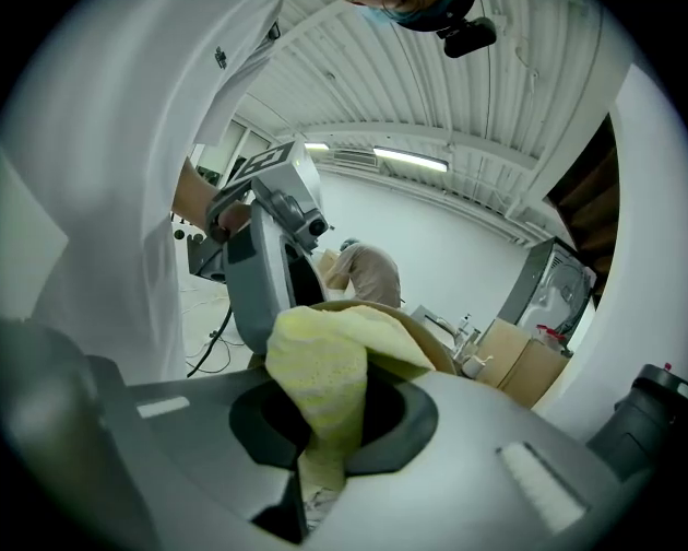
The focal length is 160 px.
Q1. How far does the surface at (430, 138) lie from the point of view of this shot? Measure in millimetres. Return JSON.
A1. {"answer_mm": 1555}

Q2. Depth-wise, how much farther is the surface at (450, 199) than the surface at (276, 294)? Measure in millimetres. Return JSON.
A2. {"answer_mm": 2550}

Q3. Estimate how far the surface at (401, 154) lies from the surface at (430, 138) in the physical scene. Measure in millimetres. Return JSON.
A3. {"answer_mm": 533}

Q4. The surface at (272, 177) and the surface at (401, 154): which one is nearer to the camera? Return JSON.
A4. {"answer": "surface at (272, 177)"}

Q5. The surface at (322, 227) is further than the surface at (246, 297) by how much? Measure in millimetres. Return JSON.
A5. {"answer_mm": 86}

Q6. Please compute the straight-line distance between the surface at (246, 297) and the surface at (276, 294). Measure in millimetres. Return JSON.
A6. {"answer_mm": 17}

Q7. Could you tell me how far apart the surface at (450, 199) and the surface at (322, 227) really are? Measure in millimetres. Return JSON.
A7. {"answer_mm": 3468}

